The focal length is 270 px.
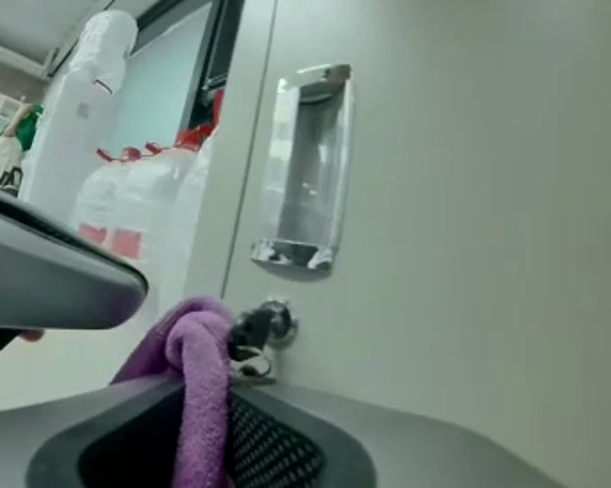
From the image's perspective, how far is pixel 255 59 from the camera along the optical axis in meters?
0.157

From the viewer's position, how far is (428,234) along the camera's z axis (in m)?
0.108

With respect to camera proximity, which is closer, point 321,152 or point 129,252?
point 321,152

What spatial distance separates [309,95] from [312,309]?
108 millimetres

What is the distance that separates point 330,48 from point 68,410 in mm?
196

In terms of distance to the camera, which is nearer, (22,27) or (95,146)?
(95,146)

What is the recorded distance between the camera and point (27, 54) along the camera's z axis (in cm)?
190.0

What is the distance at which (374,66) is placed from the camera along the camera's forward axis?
125 millimetres

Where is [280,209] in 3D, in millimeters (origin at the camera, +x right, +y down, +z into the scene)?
(-12, -17, 133)

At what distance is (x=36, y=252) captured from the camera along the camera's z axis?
0.050 m

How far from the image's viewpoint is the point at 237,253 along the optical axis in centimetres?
13.8

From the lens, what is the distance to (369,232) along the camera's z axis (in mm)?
116

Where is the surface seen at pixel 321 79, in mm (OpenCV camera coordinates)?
(13, -86, 135)

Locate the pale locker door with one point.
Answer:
[492,148]

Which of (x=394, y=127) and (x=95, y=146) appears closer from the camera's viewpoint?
(x=394, y=127)

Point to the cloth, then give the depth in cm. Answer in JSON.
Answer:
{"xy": [195, 467], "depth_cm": 7.1}

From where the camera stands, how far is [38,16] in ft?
4.881

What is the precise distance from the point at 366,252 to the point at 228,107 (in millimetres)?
123

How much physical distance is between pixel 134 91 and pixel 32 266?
235.4 cm
